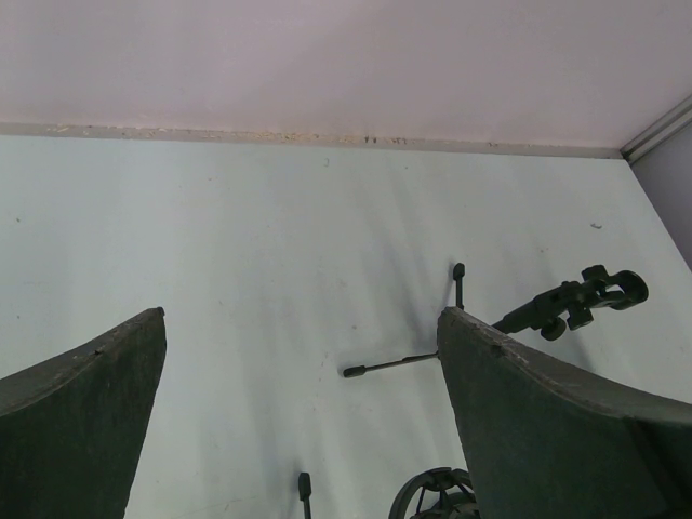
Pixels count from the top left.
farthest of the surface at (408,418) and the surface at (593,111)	The surface at (593,111).
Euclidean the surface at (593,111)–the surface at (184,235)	25 inches.
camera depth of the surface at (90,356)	4 inches.
